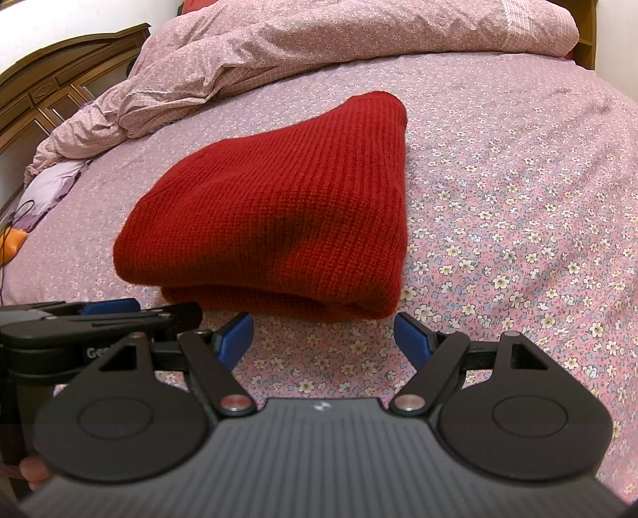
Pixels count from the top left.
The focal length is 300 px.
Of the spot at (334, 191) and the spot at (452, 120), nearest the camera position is the spot at (334, 191).
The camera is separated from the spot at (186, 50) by 63.7 cm.
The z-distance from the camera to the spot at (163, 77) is 62.9 cm.
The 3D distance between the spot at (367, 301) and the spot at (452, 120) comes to 30.4 cm.
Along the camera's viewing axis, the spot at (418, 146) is 31.9 cm out.
